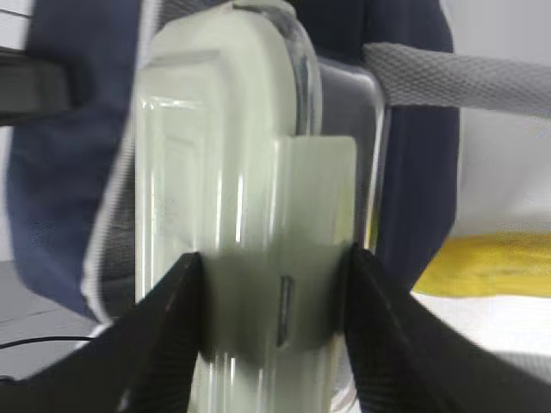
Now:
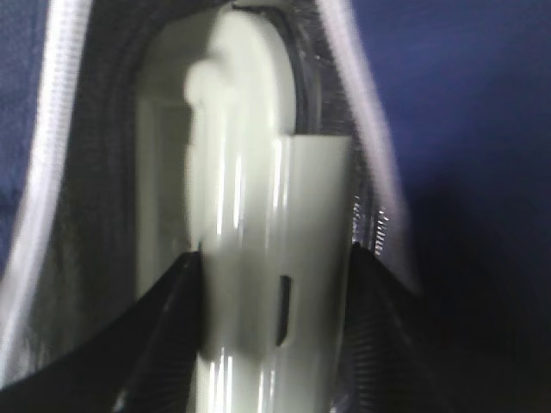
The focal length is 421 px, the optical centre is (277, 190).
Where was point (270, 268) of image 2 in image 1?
moved
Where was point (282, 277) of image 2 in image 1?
moved
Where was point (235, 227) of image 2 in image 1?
moved
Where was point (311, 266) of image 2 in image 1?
moved
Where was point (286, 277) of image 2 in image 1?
moved
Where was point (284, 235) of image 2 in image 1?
moved
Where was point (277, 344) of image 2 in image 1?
moved
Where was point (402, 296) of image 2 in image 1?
on the gripper
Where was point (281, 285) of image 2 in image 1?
moved
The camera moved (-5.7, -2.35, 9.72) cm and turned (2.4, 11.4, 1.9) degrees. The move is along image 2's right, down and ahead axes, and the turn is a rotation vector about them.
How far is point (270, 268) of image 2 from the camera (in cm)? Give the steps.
In image 1: it moved, so can't triangulate
Depth ≈ 9.5 cm
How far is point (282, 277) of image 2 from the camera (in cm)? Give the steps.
In image 1: it moved, so can't triangulate
Depth ≈ 9.5 cm
